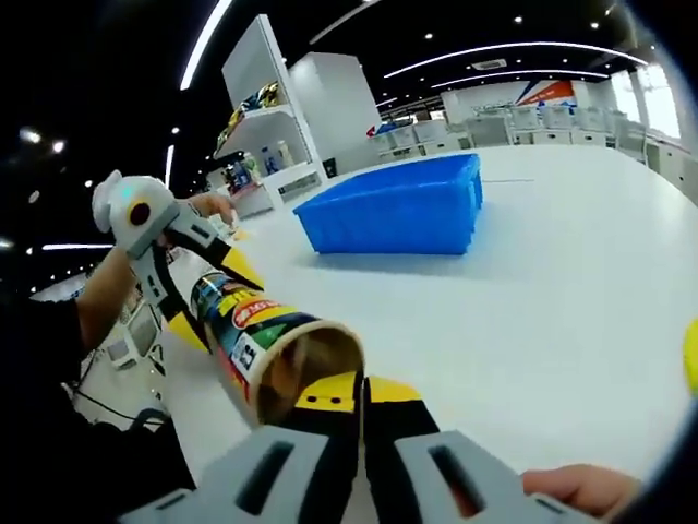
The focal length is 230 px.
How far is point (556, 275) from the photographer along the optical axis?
0.136 m

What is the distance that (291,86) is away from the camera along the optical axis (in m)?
1.012

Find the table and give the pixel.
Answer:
(567, 306)

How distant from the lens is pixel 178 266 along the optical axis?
35.41 inches

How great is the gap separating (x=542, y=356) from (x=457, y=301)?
3.14 inches

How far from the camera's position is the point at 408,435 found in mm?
58

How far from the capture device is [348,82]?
2647 millimetres

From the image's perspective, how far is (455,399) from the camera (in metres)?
0.099

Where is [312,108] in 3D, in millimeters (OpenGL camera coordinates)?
(-650, 2092, -2562)

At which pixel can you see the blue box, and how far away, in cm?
(398,207), 21.8 cm

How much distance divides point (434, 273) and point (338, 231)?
136mm

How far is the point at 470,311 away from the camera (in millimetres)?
148

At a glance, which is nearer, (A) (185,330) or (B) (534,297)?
(B) (534,297)

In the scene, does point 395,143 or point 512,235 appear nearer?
point 512,235

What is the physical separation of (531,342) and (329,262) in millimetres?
248

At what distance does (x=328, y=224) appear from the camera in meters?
0.286

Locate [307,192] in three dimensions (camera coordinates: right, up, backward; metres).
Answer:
(-0.287, 0.378, -1.175)

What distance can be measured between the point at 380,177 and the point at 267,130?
121.7 centimetres

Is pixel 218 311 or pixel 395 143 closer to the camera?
pixel 218 311
